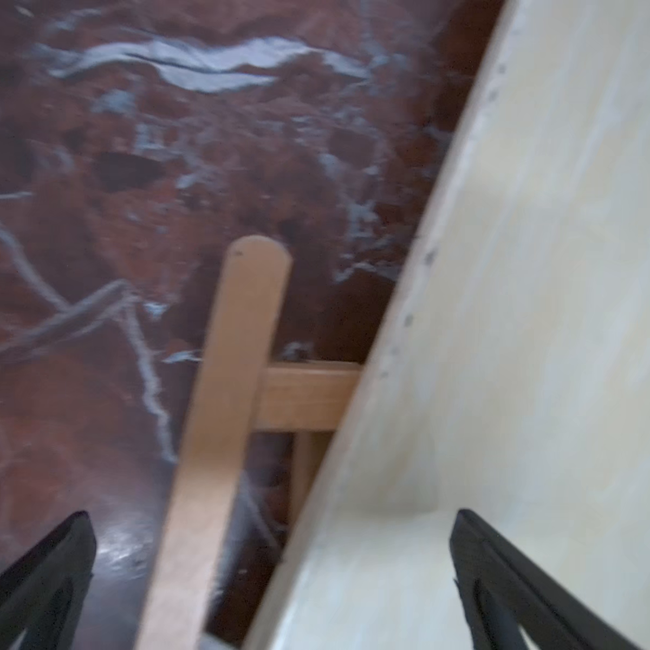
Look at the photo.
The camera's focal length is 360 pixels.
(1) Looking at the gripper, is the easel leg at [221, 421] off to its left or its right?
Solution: left
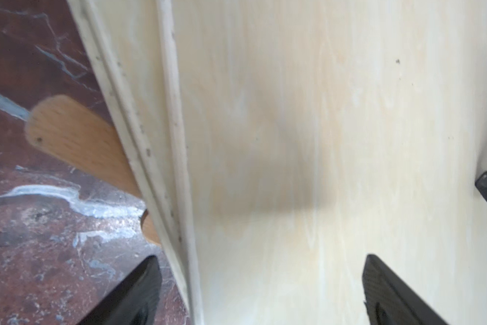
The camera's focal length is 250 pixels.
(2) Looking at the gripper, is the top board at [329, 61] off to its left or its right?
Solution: right
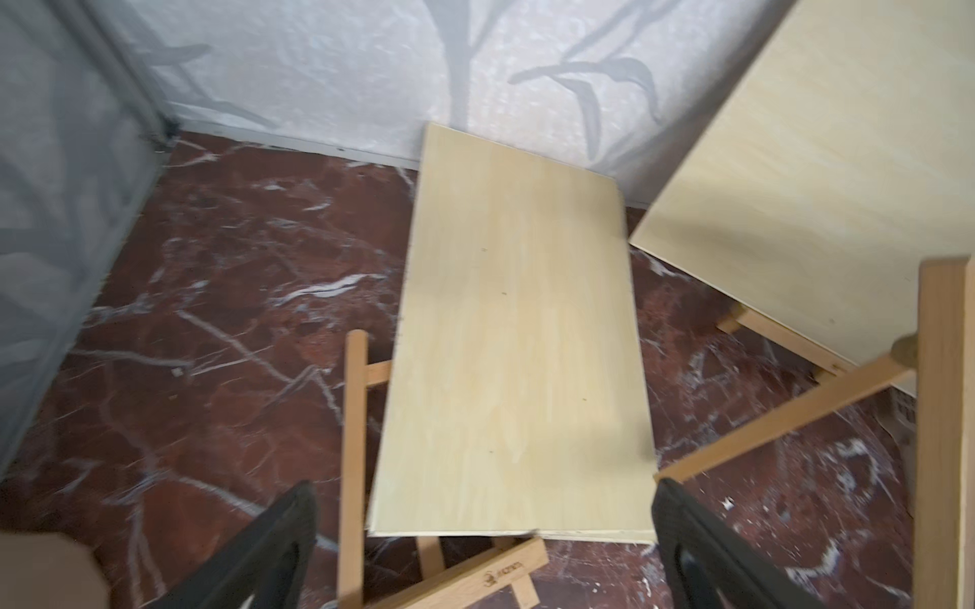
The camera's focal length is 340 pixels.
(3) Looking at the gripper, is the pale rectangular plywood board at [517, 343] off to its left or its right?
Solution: right
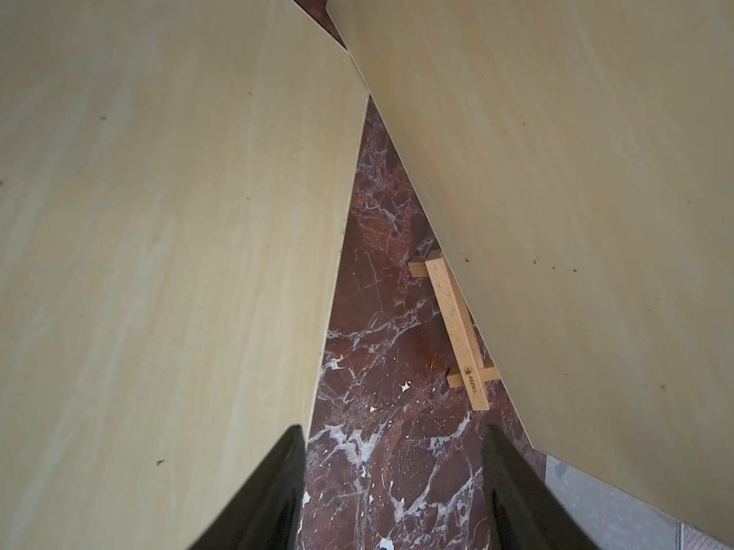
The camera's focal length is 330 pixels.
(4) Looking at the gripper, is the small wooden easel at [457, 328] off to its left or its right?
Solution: right
